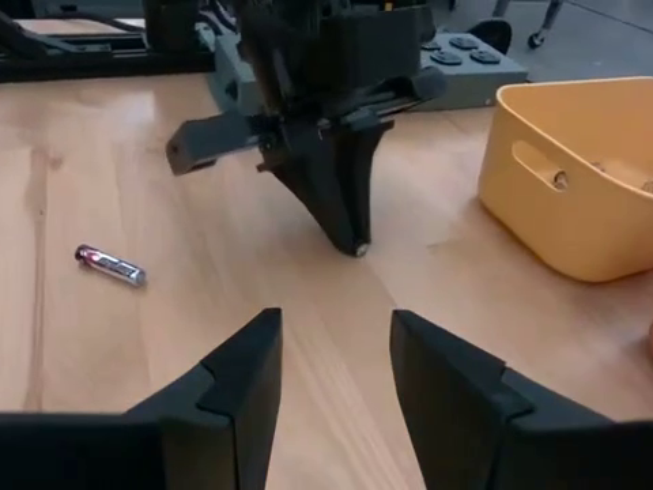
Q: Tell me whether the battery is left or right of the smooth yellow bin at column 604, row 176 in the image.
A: left
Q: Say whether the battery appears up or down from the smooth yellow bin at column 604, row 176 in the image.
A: down
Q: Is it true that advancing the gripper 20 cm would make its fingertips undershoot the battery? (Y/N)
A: N.
